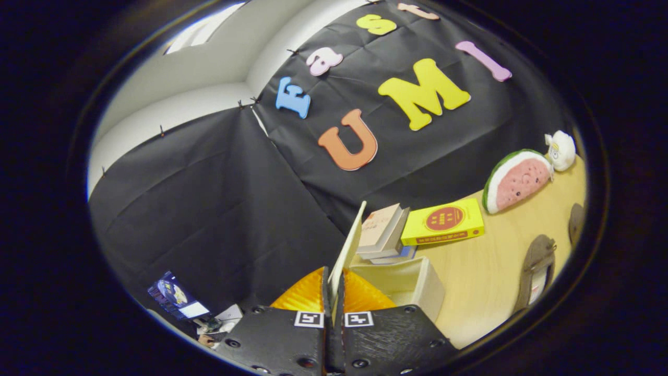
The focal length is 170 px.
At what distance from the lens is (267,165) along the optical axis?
3.337ft

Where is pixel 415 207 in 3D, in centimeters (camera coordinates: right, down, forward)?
(41.2, 10.1, 83.5)

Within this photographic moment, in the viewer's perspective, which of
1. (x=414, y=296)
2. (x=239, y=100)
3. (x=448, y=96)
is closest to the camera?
(x=414, y=296)

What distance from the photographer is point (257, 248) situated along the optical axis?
814 mm

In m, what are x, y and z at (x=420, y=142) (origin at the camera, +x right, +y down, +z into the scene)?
(0.383, -0.256, 0.690)

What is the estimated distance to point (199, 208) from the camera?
0.693m

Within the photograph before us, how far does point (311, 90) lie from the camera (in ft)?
2.712

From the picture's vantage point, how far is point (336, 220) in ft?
3.783

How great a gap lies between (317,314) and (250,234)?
925mm

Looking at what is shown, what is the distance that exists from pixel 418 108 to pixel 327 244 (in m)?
1.030

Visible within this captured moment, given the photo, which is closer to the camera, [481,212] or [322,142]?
[481,212]

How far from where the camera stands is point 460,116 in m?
0.524

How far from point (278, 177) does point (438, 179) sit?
92.5 cm

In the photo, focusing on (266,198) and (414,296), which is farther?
(266,198)

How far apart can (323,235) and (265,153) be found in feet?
2.428

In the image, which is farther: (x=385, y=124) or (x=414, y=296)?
(x=385, y=124)

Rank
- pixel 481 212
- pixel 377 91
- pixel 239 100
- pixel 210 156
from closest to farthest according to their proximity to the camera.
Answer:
pixel 481 212 < pixel 377 91 < pixel 210 156 < pixel 239 100

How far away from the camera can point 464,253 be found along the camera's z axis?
0.338 m

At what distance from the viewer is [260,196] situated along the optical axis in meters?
0.928

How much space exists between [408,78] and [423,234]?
762 mm

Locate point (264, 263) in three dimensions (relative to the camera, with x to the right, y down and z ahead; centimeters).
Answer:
(-42.1, 47.8, 80.1)

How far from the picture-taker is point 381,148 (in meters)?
0.807

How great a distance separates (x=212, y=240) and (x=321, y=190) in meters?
0.782
